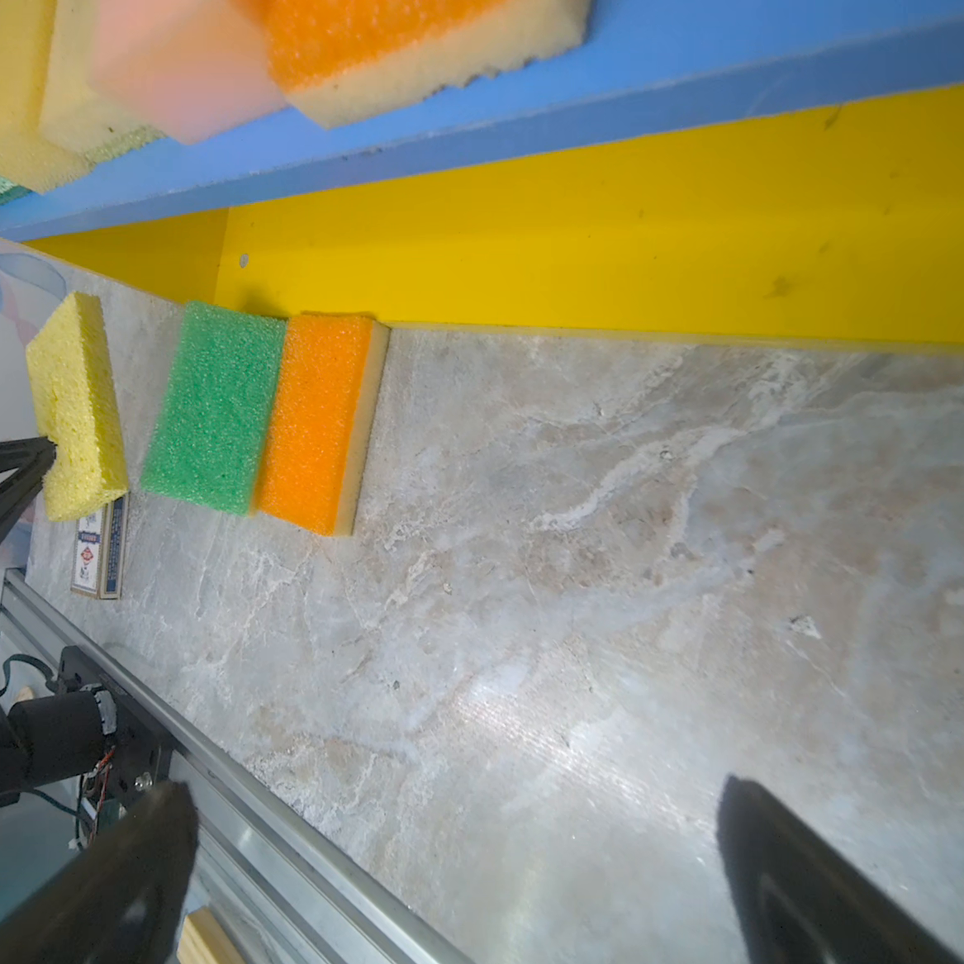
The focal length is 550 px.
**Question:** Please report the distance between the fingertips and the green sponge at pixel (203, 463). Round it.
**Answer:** 13 inches

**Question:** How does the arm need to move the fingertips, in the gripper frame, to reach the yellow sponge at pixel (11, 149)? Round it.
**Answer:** left: 7 inches / up: 4 inches / forward: 8 inches

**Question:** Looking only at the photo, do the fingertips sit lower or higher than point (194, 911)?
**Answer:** higher

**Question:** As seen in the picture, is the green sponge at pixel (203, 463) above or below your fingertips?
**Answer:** above

